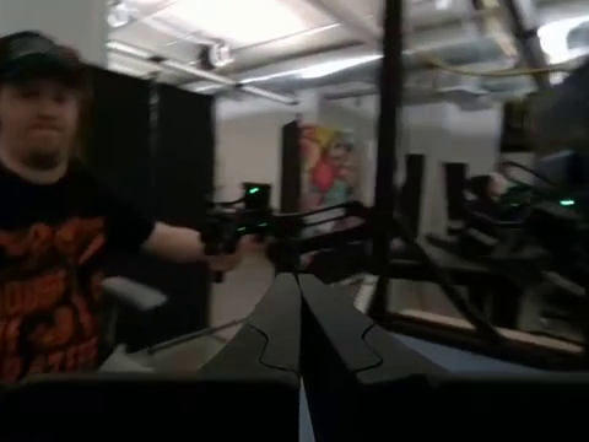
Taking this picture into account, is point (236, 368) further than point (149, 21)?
No

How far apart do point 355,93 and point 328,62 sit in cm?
55.3

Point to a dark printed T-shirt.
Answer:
(22, 295)

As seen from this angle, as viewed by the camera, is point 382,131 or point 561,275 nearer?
point 561,275

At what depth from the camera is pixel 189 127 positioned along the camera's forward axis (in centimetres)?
228.2

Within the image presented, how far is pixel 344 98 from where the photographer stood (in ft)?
15.665

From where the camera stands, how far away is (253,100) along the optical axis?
4387 mm

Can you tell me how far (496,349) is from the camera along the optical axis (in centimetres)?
71.9

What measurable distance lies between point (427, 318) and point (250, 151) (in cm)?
360.6

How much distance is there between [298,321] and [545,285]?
0.612m

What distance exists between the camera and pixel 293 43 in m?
4.184

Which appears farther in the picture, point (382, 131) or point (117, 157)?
point (117, 157)

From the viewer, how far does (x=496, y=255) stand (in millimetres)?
602

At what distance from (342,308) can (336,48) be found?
4.535 m

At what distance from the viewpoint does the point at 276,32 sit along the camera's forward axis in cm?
397.5

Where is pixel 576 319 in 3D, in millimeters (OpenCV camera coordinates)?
(435, 154, 656)

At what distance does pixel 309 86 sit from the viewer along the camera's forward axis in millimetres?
4774

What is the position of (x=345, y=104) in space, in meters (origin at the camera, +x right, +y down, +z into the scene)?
(0.585, -1.363, 4.771)
